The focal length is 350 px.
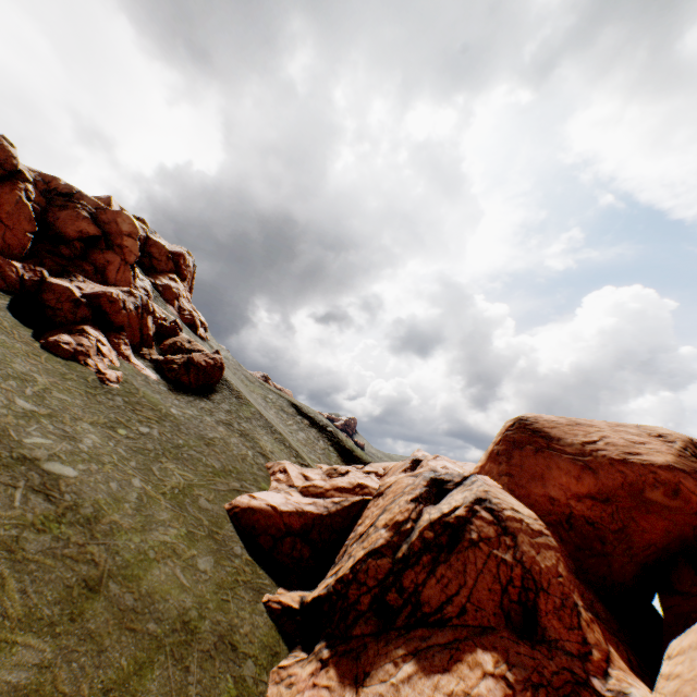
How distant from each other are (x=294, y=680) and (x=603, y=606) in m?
13.8

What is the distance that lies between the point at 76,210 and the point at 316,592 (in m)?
46.9

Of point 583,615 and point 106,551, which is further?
point 106,551

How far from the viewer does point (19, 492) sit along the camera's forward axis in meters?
14.6

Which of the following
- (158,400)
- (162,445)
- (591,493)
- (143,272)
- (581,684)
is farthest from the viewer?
(143,272)

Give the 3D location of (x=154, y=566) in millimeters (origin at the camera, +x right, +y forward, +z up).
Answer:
(-8977, 16094, -10084)

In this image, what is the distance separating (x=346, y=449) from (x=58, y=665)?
52.7 metres

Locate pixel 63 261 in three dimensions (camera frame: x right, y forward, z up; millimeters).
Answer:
(-29725, 36375, 9037)

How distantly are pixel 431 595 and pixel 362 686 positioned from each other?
4.27 metres

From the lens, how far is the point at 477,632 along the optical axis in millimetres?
13422

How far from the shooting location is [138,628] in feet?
44.0

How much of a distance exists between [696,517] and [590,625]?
27.7 ft

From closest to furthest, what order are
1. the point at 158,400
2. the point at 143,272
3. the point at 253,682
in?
the point at 253,682 → the point at 158,400 → the point at 143,272

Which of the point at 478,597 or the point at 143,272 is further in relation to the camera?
the point at 143,272

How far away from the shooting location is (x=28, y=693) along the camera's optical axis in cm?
1005

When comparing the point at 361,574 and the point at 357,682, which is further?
the point at 361,574

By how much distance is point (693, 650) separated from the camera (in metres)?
9.52

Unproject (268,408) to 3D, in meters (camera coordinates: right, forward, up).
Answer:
(-13.38, 58.25, -10.10)

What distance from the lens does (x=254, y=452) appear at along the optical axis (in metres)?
32.7

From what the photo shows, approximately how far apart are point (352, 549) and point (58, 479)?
15.2 m

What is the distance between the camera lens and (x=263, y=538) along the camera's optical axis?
22.5 metres

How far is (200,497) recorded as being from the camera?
904 inches

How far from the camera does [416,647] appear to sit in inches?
547
